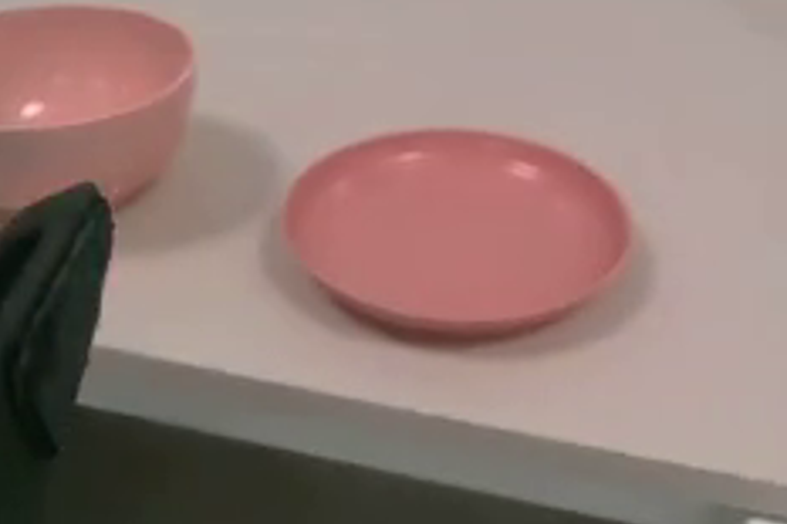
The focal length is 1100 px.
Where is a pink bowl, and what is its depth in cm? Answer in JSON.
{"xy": [38, 92], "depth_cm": 59.4}
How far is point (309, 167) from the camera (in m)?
0.55
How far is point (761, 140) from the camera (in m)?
0.62
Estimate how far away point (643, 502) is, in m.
0.44
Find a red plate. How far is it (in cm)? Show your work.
Pixel: (457, 231)
Endpoints: (288, 231), (629, 231)
Apparent span = 629 − 288 = 341 px
True span ≈ 16.2 cm
Distance = focal length × true span ÷ apparent span = 1100 × 16.2 ÷ 341 = 52.3 cm
